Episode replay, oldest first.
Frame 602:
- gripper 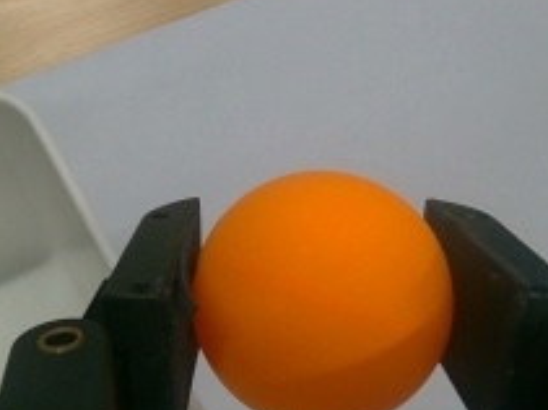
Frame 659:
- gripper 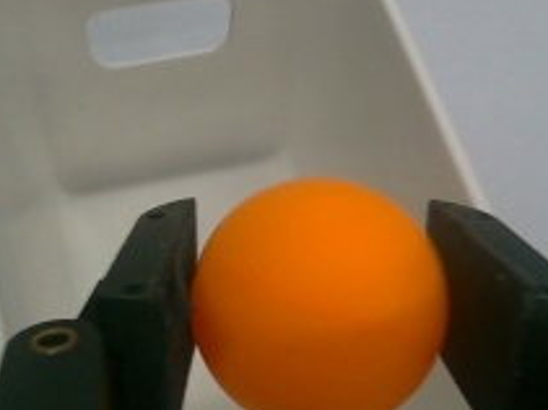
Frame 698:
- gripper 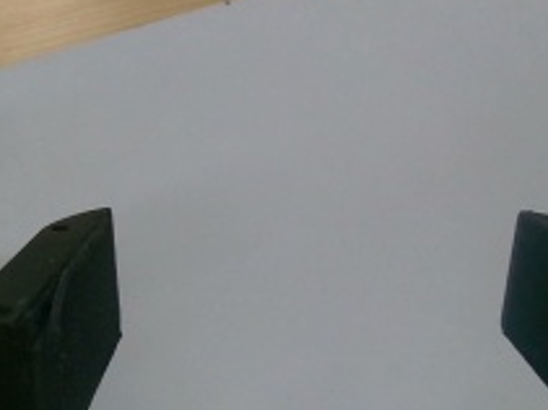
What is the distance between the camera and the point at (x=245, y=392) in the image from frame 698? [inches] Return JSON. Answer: {"estimate_in": 9.2}
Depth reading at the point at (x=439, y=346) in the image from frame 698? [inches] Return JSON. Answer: {"estimate_in": 10.5}
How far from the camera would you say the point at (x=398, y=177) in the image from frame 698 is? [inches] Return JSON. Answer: {"estimate_in": 12.4}
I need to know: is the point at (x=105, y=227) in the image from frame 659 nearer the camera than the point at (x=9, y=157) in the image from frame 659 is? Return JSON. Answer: {"estimate": false}
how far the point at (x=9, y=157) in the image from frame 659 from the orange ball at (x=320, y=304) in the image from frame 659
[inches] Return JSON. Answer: {"estimate_in": 4.5}
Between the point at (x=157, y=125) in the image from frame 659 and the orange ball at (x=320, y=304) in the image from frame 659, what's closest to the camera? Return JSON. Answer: {"estimate": "orange ball at (x=320, y=304) in the image from frame 659"}
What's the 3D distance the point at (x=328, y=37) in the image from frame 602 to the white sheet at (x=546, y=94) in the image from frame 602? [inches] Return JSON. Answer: {"estimate_in": 5.4}
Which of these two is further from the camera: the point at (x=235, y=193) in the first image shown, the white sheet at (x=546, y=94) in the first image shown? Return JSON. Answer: {"estimate": "white sheet at (x=546, y=94) in the first image shown"}
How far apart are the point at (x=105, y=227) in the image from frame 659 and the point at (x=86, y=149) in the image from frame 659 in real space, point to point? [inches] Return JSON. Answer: {"estimate_in": 1.2}
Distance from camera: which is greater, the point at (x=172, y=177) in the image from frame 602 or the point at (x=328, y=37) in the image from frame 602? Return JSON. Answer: {"estimate": "point at (x=328, y=37) in the image from frame 602"}
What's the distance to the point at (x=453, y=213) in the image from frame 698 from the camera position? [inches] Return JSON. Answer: {"estimate_in": 12.2}
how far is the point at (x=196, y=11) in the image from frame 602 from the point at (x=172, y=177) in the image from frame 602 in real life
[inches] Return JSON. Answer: {"estimate_in": 5.6}
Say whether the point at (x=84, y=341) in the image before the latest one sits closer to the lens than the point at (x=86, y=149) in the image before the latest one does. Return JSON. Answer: {"estimate": true}
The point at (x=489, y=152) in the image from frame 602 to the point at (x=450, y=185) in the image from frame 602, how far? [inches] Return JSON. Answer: {"estimate_in": 1.5}
